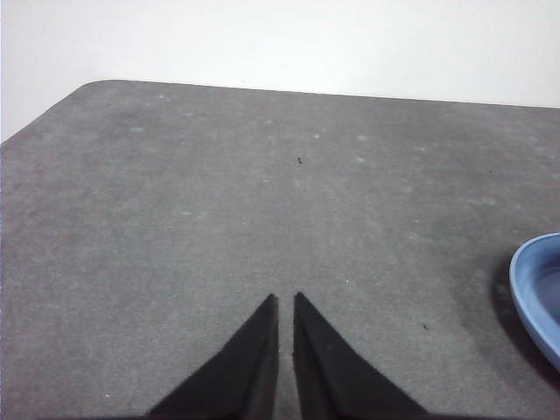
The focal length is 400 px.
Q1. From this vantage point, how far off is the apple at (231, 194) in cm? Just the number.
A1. not in frame

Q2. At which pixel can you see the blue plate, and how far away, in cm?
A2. (538, 293), 31cm

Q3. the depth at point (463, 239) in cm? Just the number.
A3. 37

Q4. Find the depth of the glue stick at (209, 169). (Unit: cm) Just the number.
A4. no glue stick in this image

